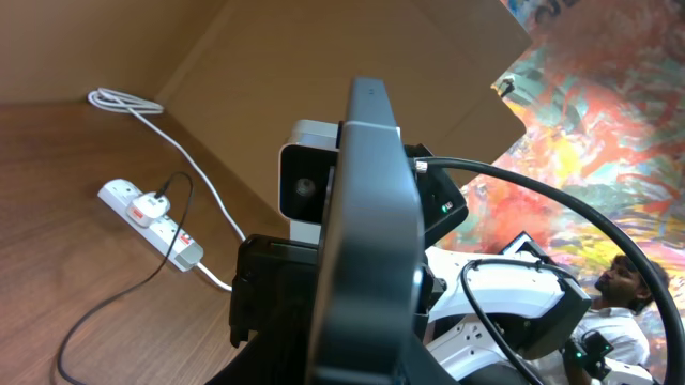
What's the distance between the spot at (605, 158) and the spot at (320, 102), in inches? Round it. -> approximately 88 inches
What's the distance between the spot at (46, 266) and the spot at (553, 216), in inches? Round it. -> approximately 105 inches
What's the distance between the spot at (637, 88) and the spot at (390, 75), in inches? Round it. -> approximately 84 inches
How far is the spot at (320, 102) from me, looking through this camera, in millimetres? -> approximately 919 millimetres
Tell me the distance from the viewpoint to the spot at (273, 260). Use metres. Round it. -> approximately 0.17 metres
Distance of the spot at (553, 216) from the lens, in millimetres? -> approximately 2370 millimetres
